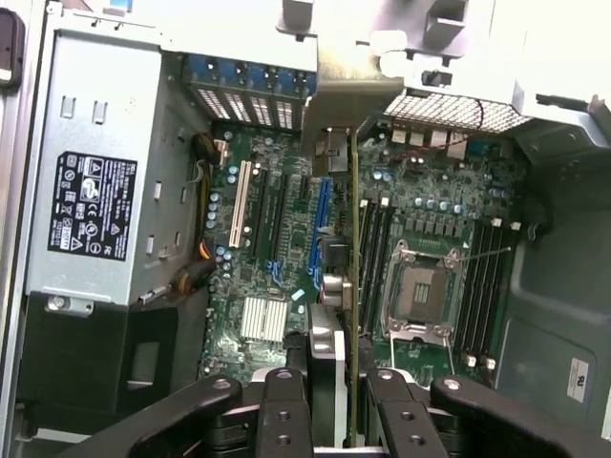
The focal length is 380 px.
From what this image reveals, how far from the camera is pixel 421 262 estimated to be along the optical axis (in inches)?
15.22

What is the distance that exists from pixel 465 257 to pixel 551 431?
32.8 centimetres

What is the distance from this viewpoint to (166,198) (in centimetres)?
28.6

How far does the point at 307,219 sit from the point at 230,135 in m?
0.12

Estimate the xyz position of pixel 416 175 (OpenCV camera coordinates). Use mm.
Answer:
(112, -59, 376)

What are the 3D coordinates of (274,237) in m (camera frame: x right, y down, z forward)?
(-0.030, 0.003, 0.377)

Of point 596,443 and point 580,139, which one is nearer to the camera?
point 596,443

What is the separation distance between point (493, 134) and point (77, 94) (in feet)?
1.12

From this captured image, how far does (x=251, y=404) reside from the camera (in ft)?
0.33

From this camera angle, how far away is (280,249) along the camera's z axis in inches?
15.16

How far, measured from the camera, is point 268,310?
15.02 inches

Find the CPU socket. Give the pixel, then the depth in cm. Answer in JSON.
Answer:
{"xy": [420, 290], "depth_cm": 38.8}

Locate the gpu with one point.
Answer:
[352, 267]

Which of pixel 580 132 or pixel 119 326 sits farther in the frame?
pixel 580 132

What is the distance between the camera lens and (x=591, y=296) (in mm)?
286

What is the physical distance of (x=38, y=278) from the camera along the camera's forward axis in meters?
0.24

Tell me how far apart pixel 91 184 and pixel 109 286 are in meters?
0.07

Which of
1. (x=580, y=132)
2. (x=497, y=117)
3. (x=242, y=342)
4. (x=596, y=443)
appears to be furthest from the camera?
(x=242, y=342)

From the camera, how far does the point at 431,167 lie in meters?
0.39
